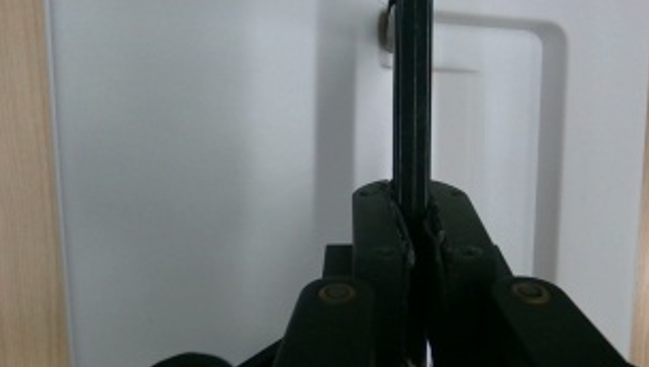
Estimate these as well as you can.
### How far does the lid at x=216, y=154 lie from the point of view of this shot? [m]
0.273 meters

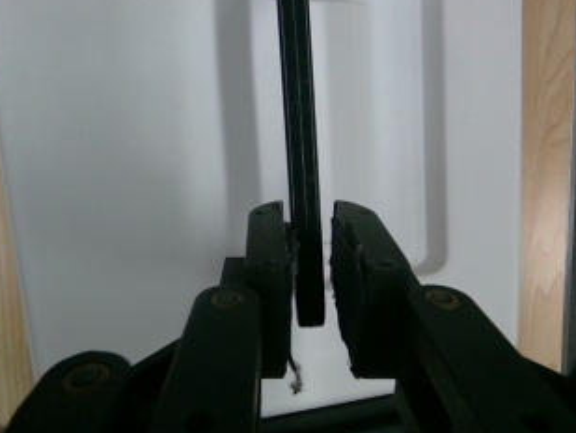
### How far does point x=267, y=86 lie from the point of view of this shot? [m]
0.257 meters

